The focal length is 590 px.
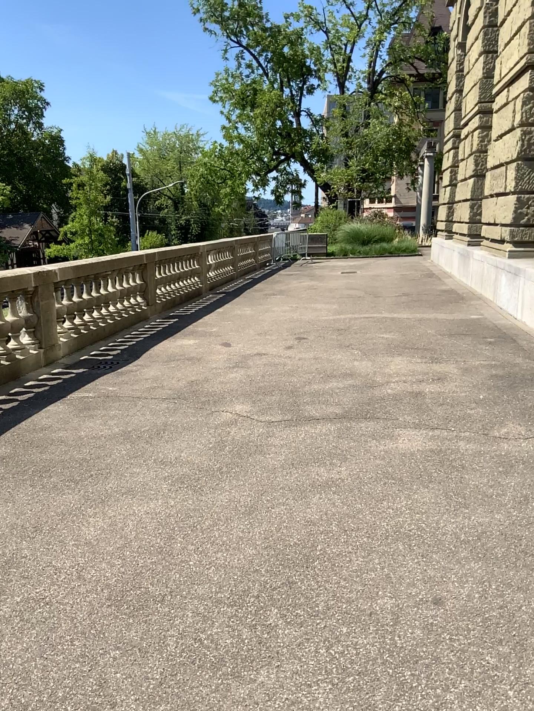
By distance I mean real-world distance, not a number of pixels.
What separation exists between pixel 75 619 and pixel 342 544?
46.4 inches

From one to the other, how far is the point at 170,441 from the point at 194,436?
18cm

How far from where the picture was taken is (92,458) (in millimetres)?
3861

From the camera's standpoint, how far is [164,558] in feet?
8.73

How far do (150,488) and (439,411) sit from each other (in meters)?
2.31

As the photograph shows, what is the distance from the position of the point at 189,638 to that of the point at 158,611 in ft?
0.70

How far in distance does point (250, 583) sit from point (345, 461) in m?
1.34

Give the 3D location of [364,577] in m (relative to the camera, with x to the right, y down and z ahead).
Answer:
(0.41, 0.96, 2.47)

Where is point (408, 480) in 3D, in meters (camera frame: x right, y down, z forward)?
(0.81, 0.76, 3.37)

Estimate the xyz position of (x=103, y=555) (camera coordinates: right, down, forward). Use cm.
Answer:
(-74, 95, 270)

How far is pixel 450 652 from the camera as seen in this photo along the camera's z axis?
204 centimetres

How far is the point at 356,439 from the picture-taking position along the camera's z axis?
157 inches

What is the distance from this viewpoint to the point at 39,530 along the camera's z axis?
2.97 metres

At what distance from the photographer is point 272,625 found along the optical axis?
7.18 feet

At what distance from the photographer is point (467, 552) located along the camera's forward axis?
2.65 meters

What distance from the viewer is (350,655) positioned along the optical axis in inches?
79.8

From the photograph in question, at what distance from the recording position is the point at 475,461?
11.9 feet
